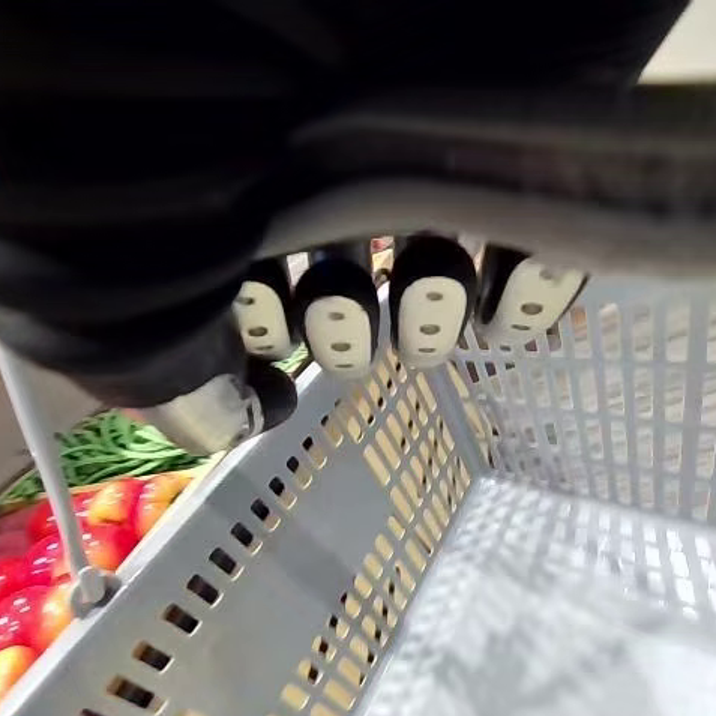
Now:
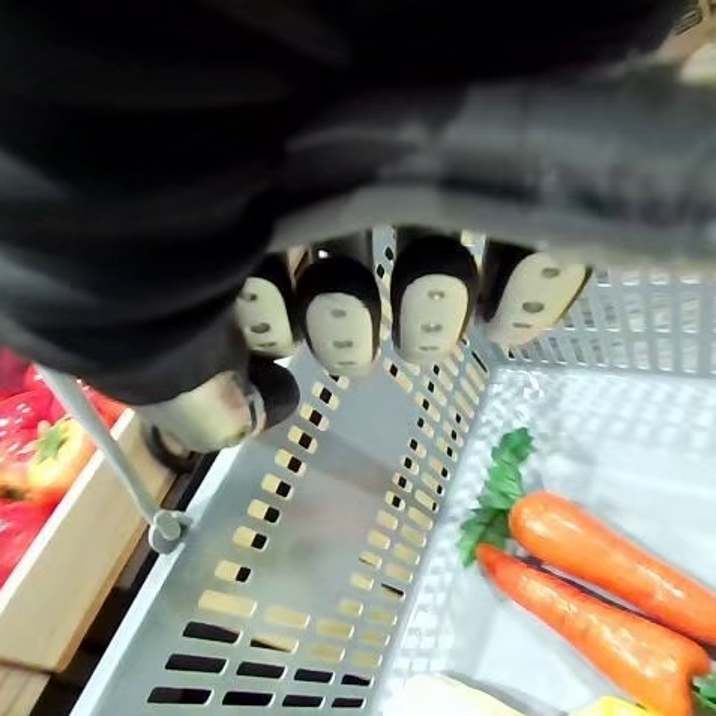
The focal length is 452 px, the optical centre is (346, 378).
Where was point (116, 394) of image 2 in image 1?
on the gripper
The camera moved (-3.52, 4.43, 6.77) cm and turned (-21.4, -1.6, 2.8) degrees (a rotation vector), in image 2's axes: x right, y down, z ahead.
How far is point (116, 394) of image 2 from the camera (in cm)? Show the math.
In image 1: it moves with the camera, so can't triangulate
Estimated depth ≈ 7.8 cm
